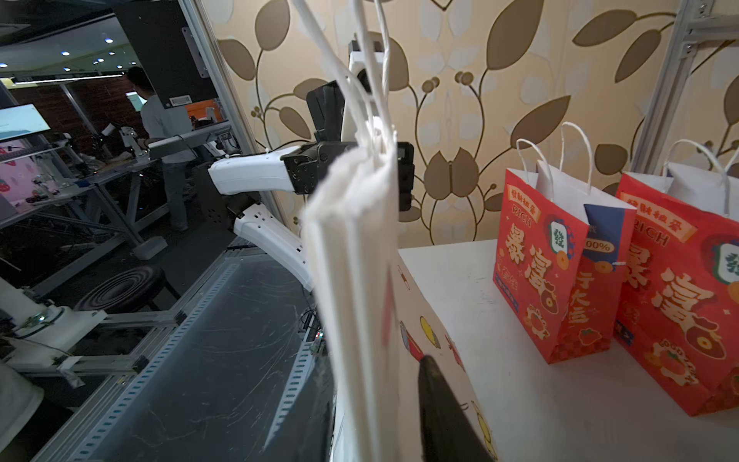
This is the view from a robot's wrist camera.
Please report the distance between the lens and the spot at 485,249. Answer in a sentence. -> The camera depth at the spot at 485,249 is 72.4 centimeters.
In this photo, does the spot at 162,63 lie less than 140 centimeters from the point the shot was taken from? (yes/no) -> Yes
How far is the spot at 415,373 located from the spot at 503,352? Answer in a sentence. -> The distance separating the spot at 415,373 and the spot at 503,352 is roughly 46.5 centimeters.
depth from camera for the spot at 415,373
Answer in a sentence. -> The spot at 415,373 sits 10.7 centimeters from the camera.
